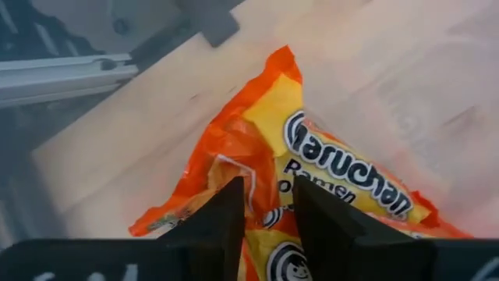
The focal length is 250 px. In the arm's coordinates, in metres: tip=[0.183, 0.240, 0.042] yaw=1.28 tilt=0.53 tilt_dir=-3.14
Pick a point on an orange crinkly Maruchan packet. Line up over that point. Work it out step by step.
Orange crinkly Maruchan packet: pixel (327, 168)
Going straight down, the gripper lands at: (271, 185)
Gap right in the image: about 0.023 m
Gap up in the image: about 0.007 m
Image right, in the arm's axes = (cos(yaw), sin(yaw)) = (cos(1.28), sin(1.28)) = (0.287, 0.958)
Image up, in the arm's axes = (-sin(yaw), cos(yaw)) = (-0.958, 0.287)
Move = gap right * image right + gap up * image up = 0.023 * (0.287, 0.958) + 0.007 * (-0.958, 0.287) = (0.000, 0.024) m
New position = tip + move = (0.183, 0.240) + (0.000, 0.024) = (0.183, 0.264) m
Distance to move = sqrt(0.000^2 + 0.024^2) = 0.024 m
Lined up before the move (within 0.02 m)? 0.024 >= 0.02, so no
